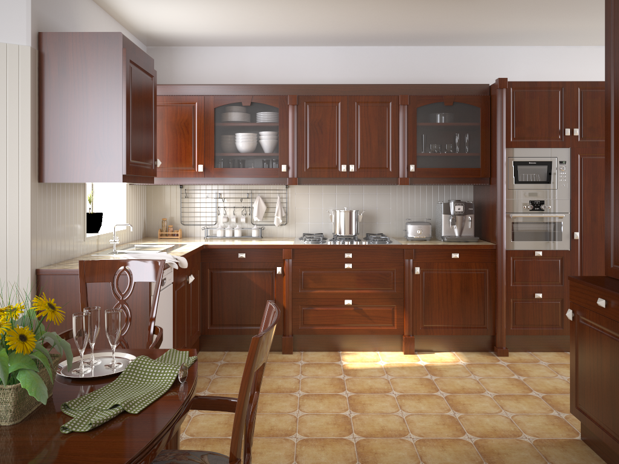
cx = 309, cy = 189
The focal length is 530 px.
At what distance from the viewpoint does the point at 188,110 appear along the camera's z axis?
4.11 m

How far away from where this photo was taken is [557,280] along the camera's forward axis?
398 cm

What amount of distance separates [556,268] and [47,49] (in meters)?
3.66

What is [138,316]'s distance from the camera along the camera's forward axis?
108 inches

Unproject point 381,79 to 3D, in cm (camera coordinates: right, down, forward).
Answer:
(62, -94, 456)

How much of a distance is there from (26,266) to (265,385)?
155 cm

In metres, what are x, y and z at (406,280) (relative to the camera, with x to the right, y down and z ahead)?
(0.72, 0.67, 3.96)

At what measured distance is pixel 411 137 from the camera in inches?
161

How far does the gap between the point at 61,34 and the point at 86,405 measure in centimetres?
221

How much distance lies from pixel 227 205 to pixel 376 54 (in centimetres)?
182

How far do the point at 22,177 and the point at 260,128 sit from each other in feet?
6.01

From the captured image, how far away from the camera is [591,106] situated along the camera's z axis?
156 inches

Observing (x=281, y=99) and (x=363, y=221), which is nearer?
(x=281, y=99)

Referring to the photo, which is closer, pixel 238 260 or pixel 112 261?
pixel 112 261

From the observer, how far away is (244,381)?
40.7 inches

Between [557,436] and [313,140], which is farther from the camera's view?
[313,140]

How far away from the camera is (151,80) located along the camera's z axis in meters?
3.21

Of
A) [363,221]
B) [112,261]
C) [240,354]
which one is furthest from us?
[363,221]

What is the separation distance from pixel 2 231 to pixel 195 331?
163 centimetres

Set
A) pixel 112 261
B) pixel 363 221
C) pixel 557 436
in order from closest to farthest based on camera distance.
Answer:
pixel 112 261
pixel 557 436
pixel 363 221

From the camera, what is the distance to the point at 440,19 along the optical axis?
3834mm

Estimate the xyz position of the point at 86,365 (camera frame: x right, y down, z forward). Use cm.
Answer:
(-58, 46, 140)

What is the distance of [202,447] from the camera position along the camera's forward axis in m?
2.52
